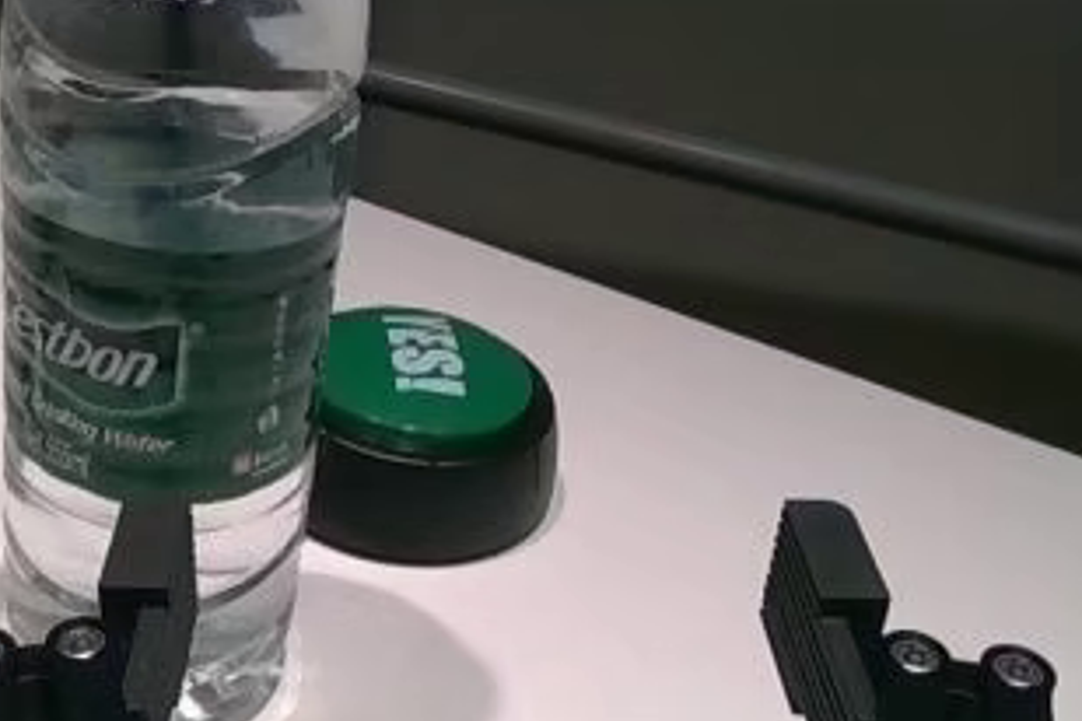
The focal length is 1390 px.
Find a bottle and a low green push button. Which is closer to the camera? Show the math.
Bottle: pixel (187, 1), depth ~ 20.8 cm
Low green push button: pixel (435, 421), depth ~ 35.3 cm
Compare the depths: 20.8 < 35.3
Closer to the camera: bottle
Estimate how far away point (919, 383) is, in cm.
100.8
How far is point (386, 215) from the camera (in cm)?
53.7
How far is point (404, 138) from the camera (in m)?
1.05
